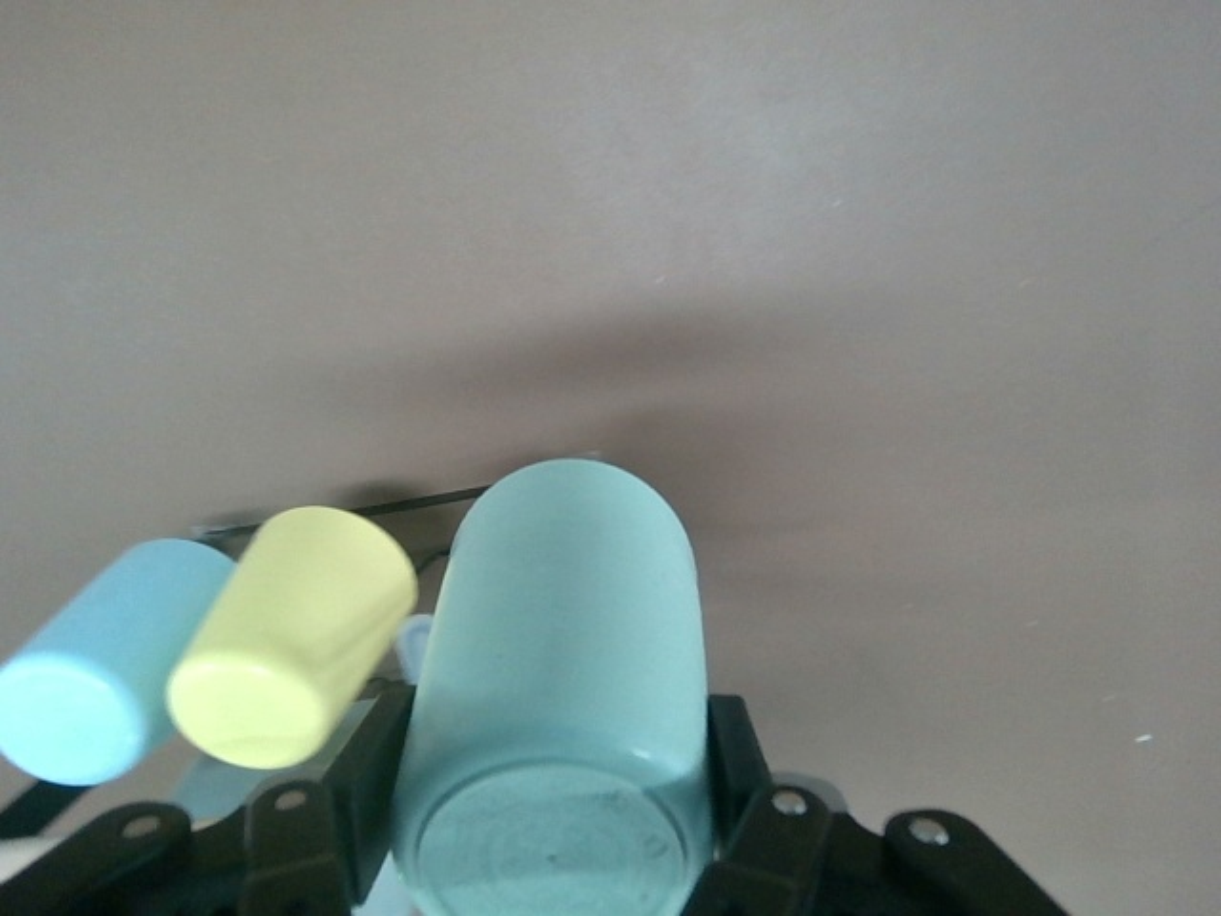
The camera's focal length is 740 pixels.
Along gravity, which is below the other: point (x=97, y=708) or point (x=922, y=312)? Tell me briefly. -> The one that's lower is point (x=922, y=312).
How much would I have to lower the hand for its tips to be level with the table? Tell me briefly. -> To bring its tips level with the table, the hand must descend 0.234 m.
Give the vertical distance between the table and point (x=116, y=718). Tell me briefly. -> Measured up from the table, point (x=116, y=718) is at 0.150 m.
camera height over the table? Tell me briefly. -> The lens's height over the table is 0.372 m.
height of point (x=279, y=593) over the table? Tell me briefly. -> Point (x=279, y=593) is 0.125 m above the table.
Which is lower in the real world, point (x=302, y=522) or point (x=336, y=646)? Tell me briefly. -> The one that's lower is point (x=302, y=522).
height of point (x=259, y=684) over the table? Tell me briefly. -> Relative to the table, the height of point (x=259, y=684) is 0.151 m.
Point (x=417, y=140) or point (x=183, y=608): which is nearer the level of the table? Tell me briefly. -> The one that's lower is point (x=417, y=140).
